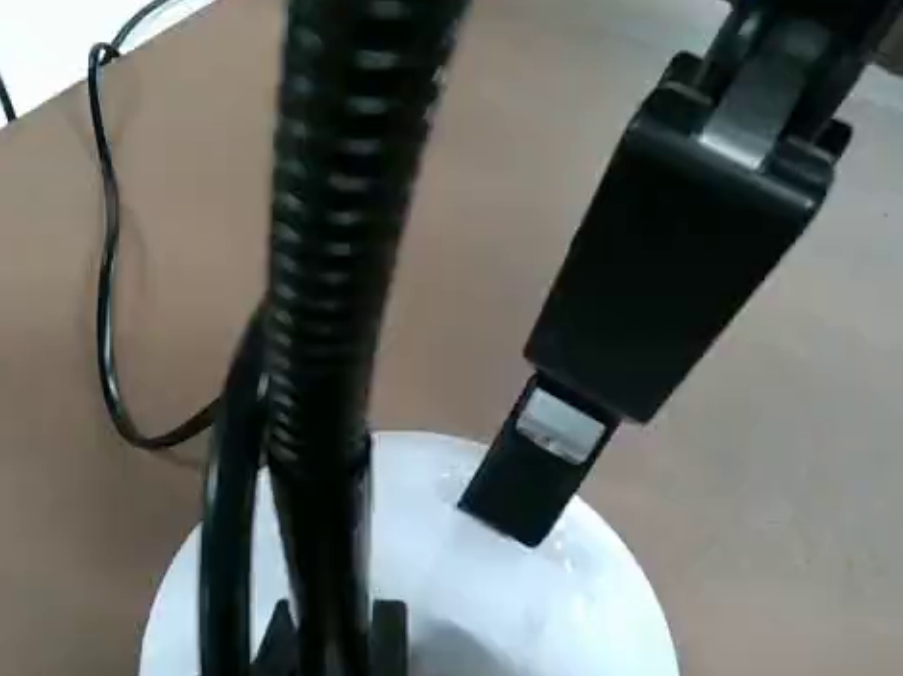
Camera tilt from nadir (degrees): 45 deg
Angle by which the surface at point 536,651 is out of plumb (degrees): 87 deg
